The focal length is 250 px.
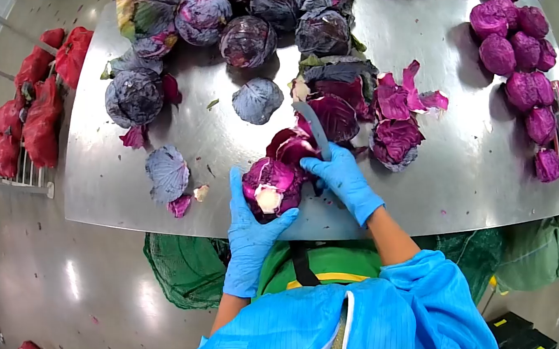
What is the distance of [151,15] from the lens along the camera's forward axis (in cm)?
37.6

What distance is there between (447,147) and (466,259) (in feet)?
2.128

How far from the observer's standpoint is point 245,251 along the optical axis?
1.212 ft

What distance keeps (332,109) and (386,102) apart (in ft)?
0.408

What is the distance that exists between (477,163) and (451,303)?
1.250ft

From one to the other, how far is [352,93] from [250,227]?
314mm

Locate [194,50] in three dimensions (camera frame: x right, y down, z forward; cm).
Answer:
(-21.3, -30.7, 55.1)

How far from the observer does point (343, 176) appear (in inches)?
14.90

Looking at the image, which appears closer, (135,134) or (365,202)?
(365,202)

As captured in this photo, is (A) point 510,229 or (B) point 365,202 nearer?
(B) point 365,202

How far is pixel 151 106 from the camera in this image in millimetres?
449

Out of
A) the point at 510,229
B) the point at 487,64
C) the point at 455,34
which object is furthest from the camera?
the point at 510,229

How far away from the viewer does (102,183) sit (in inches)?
20.91

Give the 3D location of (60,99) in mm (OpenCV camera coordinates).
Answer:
(-1812, -616, 1428)

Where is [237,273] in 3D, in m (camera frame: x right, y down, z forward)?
(-0.064, 0.149, 0.359)

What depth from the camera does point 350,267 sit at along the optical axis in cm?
40.9

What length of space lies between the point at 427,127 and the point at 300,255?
0.374 meters

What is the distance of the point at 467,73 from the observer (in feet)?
1.533

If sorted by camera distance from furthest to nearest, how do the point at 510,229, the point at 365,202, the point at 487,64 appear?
the point at 510,229, the point at 487,64, the point at 365,202

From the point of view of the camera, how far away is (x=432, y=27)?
48.0 cm

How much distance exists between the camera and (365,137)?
0.475m

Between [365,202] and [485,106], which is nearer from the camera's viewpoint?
[365,202]

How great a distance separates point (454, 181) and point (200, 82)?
609mm
